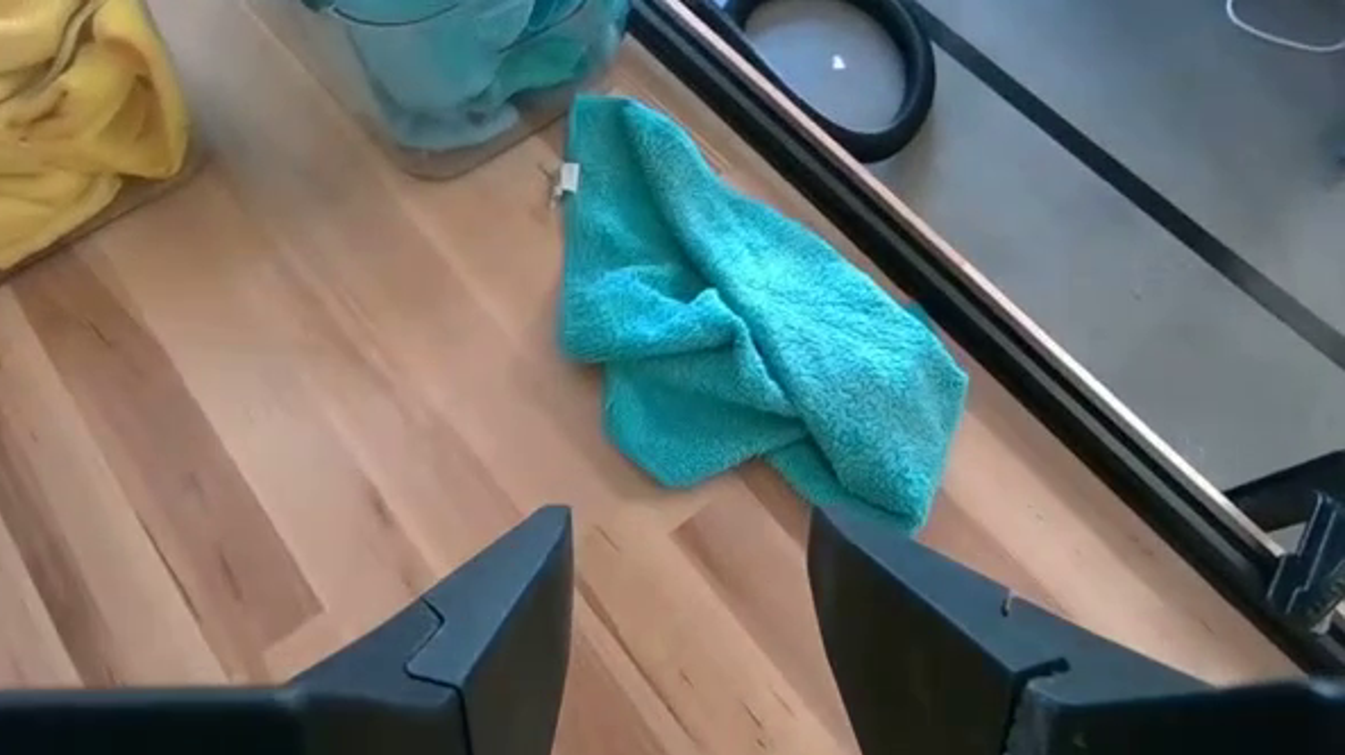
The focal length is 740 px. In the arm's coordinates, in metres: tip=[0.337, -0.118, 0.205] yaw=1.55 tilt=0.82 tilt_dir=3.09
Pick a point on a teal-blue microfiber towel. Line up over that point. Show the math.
Teal-blue microfiber towel: pixel (767, 361)
Spot straight below the gripper: (635, 684)
Offset right in the picture ≈ 0.058 m
Offset up in the picture ≈ 0.137 m
Picture right, in the arm's axes = (cos(yaw), sin(yaw)) = (cos(1.55), sin(1.55)) = (0.021, 1.000)
Picture up, in the arm's axes = (-sin(yaw), cos(yaw)) = (-1.000, 0.021)
Move = offset right * picture right + offset up * picture up = 0.058 * (0.021, 1.000) + 0.137 * (-1.000, 0.021) = (-0.136, 0.061) m
Goal = tip + move = (0.337, -0.118) + (-0.136, 0.061) = (0.201, -0.057) m
Distance to move = sqrt((-0.136)^2 + 0.061^2) = 0.149 m
Lined up before the move (within 0.02 m)? 0.149 >= 0.02, so no
